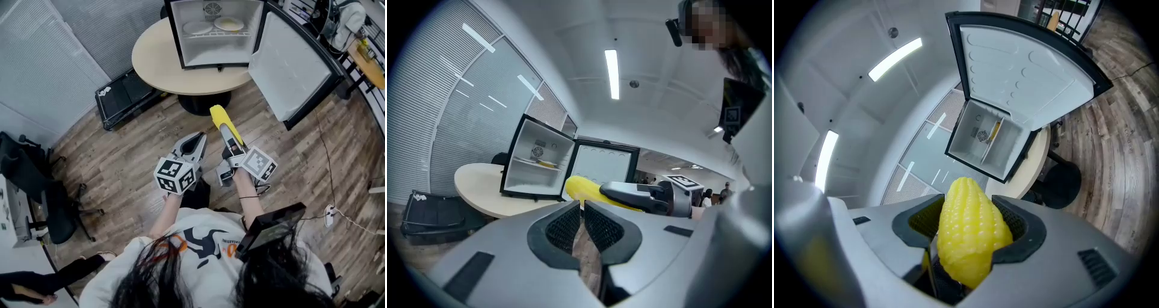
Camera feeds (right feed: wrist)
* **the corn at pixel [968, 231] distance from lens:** 5.6 cm
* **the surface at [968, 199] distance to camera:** 8.9 cm
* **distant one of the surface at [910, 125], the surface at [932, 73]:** the surface at [932, 73]
